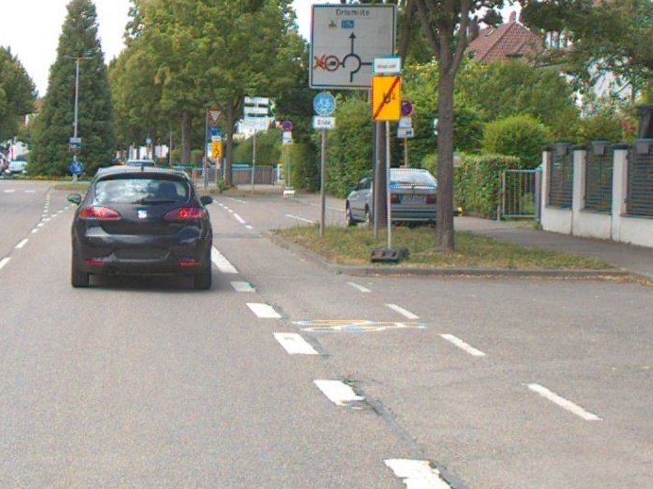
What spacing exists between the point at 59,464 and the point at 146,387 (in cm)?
265

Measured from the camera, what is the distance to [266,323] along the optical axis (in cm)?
1484

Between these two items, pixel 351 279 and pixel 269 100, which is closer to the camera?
pixel 351 279

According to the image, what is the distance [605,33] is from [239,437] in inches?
882

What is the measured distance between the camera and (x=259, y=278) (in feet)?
67.5

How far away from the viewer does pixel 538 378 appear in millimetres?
11464

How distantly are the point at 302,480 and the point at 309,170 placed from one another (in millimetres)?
60188

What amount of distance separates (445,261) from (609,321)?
6887mm

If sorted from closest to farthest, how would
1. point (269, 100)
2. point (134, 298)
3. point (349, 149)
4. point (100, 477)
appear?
1. point (100, 477)
2. point (134, 298)
3. point (349, 149)
4. point (269, 100)

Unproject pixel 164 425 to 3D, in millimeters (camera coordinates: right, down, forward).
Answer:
(-946, 1010, 8960)

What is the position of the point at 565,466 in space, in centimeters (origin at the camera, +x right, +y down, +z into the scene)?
(121, 108, 808)

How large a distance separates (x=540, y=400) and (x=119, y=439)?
3.21 m

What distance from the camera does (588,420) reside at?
9.65 metres

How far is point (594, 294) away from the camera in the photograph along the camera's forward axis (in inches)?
734

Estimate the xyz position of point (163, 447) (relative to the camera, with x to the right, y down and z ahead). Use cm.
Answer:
(-87, 104, 818)

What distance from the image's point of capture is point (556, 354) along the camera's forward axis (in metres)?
12.8

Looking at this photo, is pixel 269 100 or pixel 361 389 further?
pixel 269 100

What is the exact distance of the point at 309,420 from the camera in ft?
30.1

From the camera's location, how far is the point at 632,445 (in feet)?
28.6

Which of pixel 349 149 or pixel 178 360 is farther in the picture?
pixel 349 149

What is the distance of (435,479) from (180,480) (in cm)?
127

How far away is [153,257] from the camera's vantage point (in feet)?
57.7

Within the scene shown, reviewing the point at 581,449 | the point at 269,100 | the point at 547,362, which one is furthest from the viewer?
the point at 269,100
